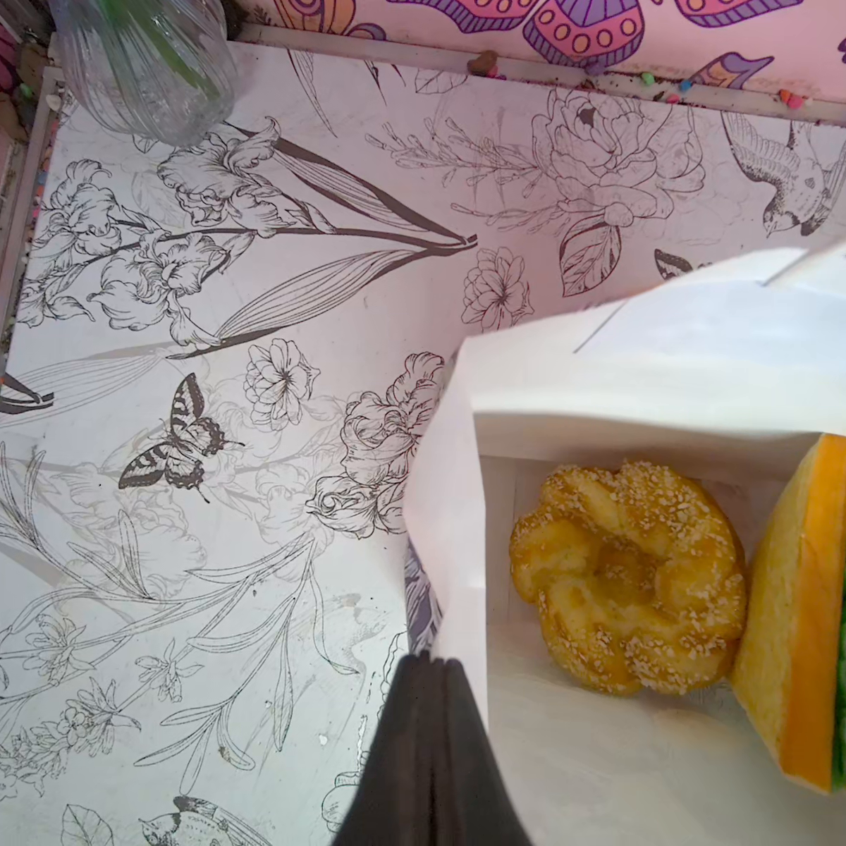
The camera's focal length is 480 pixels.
> tool tip to the layered sandwich, distance please
Answer in millimeters. Roughly is fine. Leave out the unit.
175
